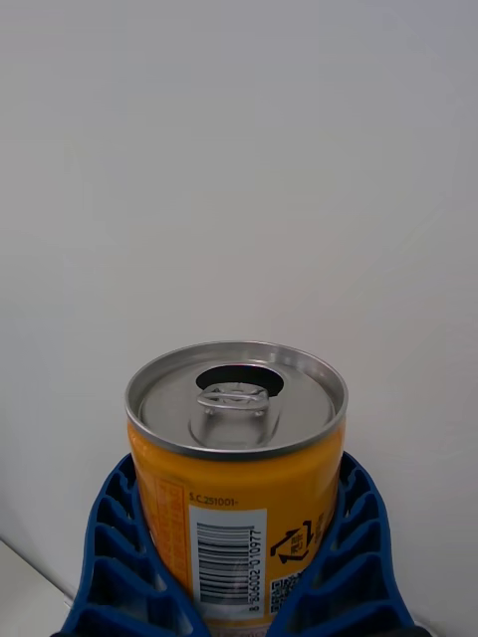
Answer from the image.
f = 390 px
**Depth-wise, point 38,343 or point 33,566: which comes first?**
point 38,343

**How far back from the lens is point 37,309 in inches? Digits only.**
12.3

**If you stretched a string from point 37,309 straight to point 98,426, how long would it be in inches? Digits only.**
4.4

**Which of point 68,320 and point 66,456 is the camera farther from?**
point 66,456

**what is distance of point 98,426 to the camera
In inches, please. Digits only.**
13.2

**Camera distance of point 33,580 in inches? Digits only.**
21.4

